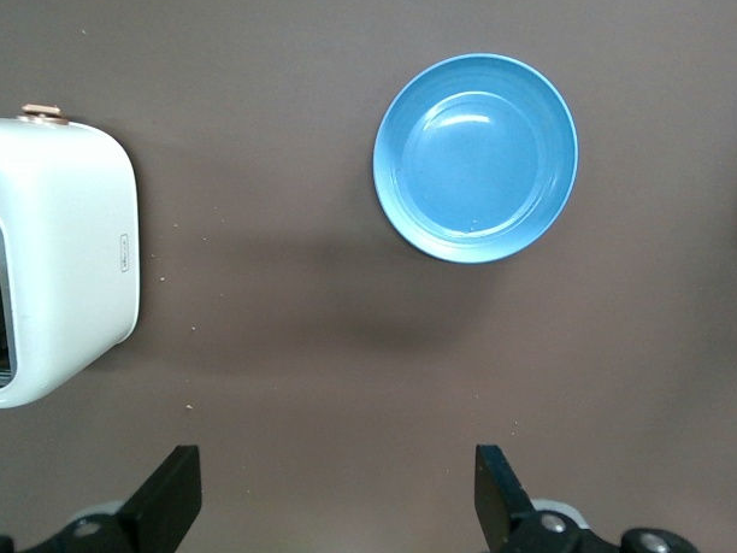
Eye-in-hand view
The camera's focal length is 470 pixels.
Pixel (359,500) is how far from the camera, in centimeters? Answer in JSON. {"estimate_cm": 58.8}
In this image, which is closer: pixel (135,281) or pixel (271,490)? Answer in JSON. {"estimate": "pixel (135,281)"}
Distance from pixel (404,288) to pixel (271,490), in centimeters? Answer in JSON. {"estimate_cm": 31.1}
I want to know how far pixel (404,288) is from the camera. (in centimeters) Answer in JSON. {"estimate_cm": 51.2}
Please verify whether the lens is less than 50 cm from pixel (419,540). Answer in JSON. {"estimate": false}
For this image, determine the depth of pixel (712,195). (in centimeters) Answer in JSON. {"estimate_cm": 48.4}
